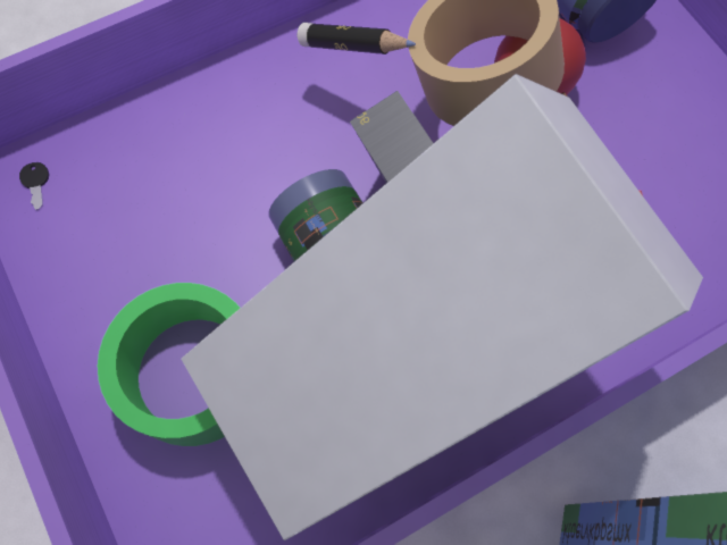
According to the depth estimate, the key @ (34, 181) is 51.8 cm from the camera.
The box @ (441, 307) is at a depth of 29.4 cm.
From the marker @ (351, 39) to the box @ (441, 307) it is 25.2 cm.
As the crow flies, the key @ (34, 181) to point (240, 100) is 16.7 cm.
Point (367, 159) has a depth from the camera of 53.1 cm.
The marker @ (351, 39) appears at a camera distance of 47.2 cm.
